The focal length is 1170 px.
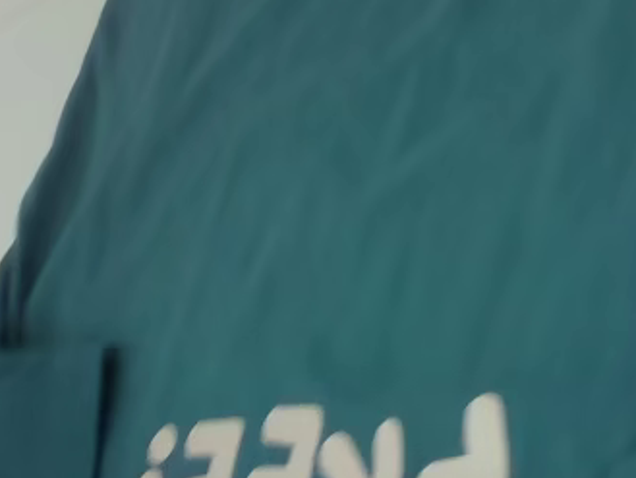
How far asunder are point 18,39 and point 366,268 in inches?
18.37

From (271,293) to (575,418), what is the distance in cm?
15.0

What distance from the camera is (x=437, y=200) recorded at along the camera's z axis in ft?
1.149

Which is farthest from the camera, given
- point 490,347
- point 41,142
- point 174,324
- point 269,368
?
point 41,142

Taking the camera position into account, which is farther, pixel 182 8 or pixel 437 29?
pixel 182 8

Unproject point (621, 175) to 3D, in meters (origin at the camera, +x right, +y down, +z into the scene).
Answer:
(0.077, -0.016, 0.296)

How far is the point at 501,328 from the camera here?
0.997 feet

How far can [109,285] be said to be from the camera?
49.4 cm

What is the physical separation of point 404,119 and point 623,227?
113 millimetres

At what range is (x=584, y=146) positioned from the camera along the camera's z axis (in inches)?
12.29

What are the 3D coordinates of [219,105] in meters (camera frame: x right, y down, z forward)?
(-0.040, -0.055, 0.490)

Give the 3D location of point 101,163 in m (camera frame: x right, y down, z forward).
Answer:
(-0.100, -0.035, 0.555)

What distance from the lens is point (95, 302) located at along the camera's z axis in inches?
19.50

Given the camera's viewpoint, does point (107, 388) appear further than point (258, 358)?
Yes

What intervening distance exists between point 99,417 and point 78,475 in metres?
0.023

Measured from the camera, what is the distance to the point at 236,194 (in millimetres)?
447

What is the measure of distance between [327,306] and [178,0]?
25.2 cm

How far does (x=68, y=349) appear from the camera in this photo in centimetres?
48.0

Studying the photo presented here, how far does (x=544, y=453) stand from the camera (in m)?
0.272

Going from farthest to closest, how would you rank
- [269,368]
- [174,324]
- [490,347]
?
1. [174,324]
2. [269,368]
3. [490,347]

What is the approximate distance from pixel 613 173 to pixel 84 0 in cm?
46.5

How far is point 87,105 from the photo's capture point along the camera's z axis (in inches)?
23.66

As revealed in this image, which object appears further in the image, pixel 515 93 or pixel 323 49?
pixel 323 49
